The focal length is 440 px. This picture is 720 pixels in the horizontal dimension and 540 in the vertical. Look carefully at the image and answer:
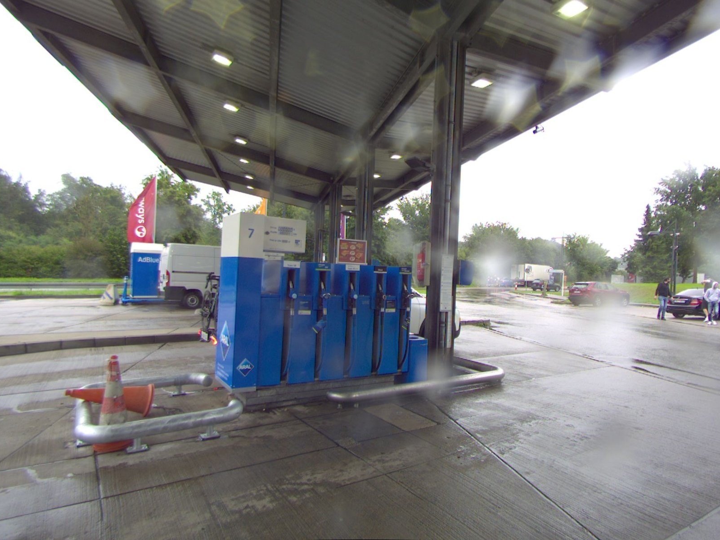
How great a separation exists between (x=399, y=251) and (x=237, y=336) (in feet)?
184

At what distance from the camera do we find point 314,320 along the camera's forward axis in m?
4.98

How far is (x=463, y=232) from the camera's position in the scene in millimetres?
76132

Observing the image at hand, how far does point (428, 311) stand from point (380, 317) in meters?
1.17

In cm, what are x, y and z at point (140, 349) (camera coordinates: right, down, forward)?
(-395, 138, 801)

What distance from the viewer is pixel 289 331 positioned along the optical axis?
4932mm

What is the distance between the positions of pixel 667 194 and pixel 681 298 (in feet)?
128

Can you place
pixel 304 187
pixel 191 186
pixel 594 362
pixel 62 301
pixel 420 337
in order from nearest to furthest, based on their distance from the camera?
1. pixel 420 337
2. pixel 594 362
3. pixel 62 301
4. pixel 304 187
5. pixel 191 186

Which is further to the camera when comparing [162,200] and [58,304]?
[162,200]

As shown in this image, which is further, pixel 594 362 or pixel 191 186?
pixel 191 186

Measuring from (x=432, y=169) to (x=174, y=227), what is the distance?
39.9m

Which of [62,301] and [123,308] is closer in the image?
[123,308]

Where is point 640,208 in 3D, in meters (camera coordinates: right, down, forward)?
(29.51, -6.19, 46.26)

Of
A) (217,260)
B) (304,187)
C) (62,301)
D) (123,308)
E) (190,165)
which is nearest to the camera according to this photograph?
(217,260)

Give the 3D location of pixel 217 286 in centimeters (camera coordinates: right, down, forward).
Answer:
(-158, 18, 493)

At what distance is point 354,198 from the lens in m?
12.1

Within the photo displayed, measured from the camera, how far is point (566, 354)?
26.7 feet

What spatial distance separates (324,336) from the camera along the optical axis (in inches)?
203

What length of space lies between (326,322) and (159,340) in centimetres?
515

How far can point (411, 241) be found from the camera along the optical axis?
6455mm

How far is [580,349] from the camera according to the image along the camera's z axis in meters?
9.05

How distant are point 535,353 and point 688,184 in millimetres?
51220

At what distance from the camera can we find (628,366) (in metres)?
7.32
